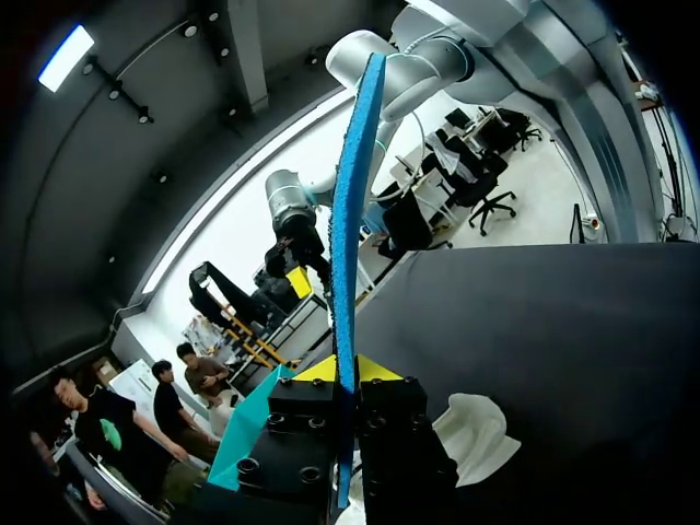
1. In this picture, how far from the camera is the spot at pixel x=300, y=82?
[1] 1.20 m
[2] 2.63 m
2
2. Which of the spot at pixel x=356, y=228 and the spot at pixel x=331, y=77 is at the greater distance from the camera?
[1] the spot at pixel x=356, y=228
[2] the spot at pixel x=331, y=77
2
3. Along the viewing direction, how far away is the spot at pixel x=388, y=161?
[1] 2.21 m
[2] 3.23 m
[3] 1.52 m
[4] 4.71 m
2
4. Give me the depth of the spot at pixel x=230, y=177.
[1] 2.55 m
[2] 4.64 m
1
